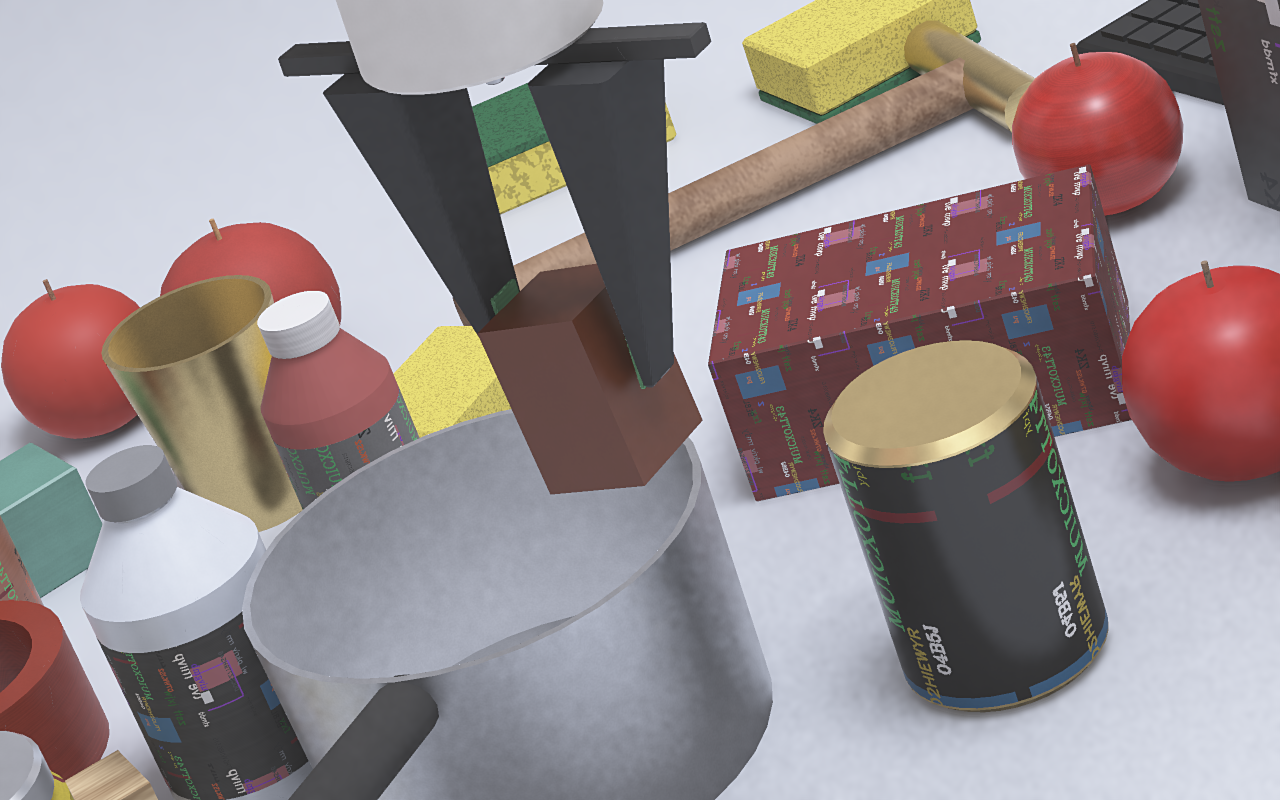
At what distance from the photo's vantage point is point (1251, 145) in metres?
1.35

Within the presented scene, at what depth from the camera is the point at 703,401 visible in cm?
137.3

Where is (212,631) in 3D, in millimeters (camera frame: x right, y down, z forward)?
(-153, 83, 1163)

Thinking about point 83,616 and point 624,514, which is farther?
point 83,616

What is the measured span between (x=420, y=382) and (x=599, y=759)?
35.0 centimetres

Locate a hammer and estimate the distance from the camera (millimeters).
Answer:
(832, 141), 1506 millimeters

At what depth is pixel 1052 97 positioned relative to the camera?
1372mm

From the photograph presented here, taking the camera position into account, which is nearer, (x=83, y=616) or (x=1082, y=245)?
(x=1082, y=245)

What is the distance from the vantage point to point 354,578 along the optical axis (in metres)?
1.21

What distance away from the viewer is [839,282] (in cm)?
128.1

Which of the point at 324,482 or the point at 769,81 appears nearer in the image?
the point at 324,482

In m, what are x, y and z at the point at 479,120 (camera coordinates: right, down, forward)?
(-0.080, -0.140, 1.628)

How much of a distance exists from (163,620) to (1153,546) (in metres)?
0.36

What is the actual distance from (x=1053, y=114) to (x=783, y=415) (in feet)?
0.66

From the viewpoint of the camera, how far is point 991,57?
151.6cm

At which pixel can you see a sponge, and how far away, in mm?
(843, 51), 1561 mm

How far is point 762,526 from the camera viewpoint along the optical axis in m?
1.27

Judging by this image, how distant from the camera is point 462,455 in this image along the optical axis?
3.993 ft

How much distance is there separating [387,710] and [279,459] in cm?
34.7
